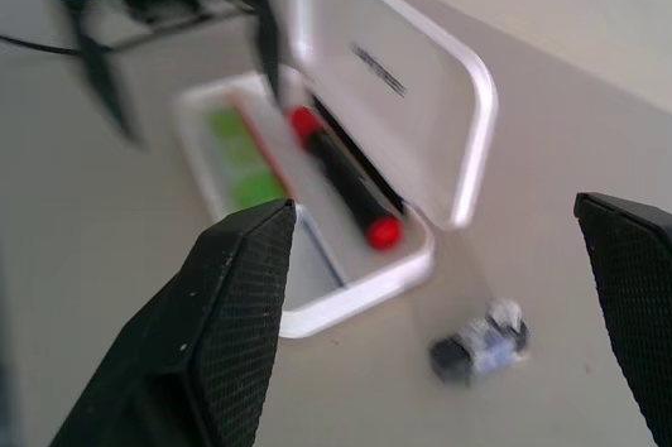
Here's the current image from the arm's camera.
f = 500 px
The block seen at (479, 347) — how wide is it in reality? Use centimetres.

2.1 centimetres

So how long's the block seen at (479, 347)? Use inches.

1.6 inches

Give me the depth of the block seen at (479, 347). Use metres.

0.190 metres

